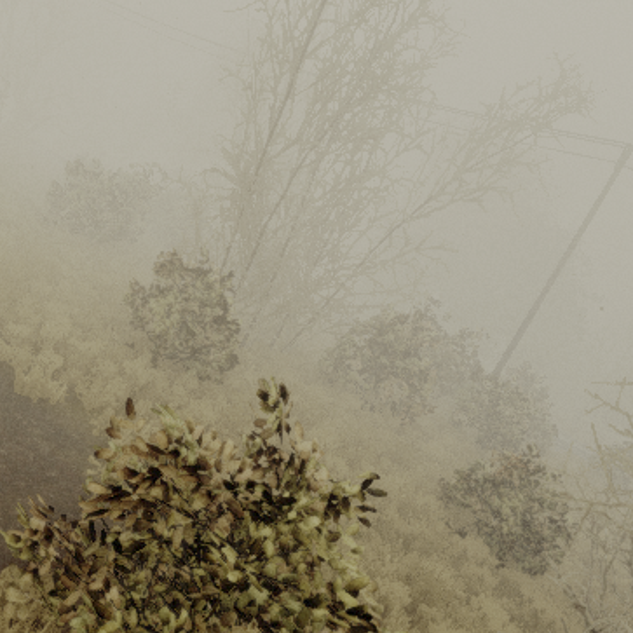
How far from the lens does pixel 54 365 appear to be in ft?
28.5

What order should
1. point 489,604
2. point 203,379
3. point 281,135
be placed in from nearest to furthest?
1. point 489,604
2. point 203,379
3. point 281,135

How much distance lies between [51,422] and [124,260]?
1112 cm

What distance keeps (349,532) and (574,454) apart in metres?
29.5

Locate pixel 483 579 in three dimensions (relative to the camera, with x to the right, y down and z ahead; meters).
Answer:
(2.67, 4.33, 9.83)

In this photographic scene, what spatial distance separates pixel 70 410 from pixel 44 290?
444 cm

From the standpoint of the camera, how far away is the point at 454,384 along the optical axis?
24.3 metres

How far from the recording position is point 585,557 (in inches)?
553

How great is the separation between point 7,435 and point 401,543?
6.70 meters

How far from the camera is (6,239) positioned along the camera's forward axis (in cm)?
1365

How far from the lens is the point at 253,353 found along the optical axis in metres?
15.4

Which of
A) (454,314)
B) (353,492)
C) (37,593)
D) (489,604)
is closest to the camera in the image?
(353,492)

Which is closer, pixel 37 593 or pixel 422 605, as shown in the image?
pixel 37 593

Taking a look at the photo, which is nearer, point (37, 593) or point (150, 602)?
point (150, 602)

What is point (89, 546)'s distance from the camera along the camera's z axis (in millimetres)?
3139

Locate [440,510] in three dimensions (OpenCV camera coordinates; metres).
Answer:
(2.22, 3.60, 11.00)

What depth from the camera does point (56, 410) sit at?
7.94 metres

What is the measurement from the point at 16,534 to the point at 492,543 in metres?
9.57

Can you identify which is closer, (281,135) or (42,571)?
(42,571)

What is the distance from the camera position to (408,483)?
1114 cm

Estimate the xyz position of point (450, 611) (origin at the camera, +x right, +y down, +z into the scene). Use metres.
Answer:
(1.80, 4.10, 8.25)
